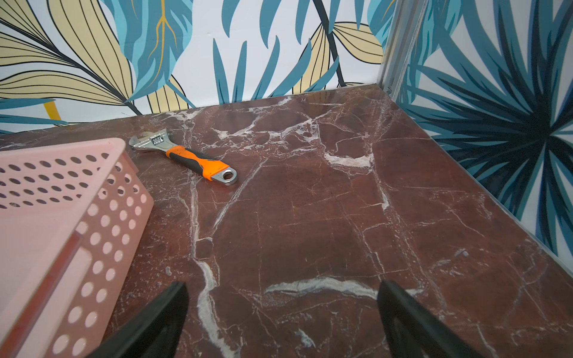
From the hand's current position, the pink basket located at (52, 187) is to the left.
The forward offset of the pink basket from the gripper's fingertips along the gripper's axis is 12.3 cm.
